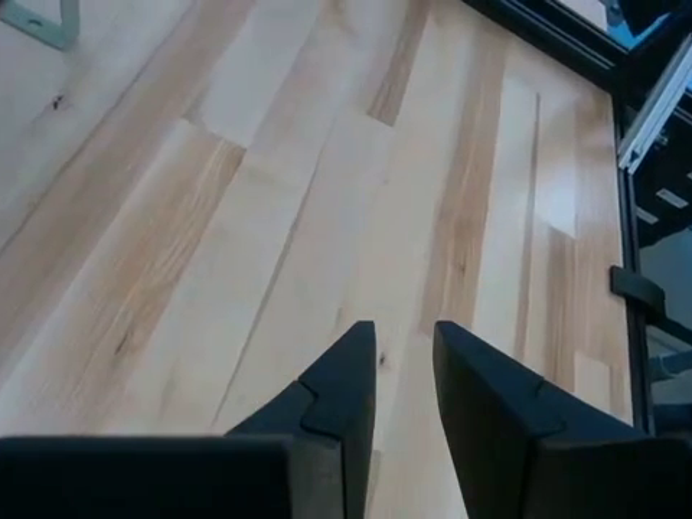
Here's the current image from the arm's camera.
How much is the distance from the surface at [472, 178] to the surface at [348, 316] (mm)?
About 166 millimetres apart.
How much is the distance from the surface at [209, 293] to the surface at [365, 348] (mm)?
About 180 millimetres apart.
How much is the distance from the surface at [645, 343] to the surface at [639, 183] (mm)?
About 310 millimetres apart.
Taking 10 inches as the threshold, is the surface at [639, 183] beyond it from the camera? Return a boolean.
true
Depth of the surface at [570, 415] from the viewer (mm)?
Depth: 62 millimetres.
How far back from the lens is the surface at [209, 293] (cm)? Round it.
It's about 25 centimetres away.
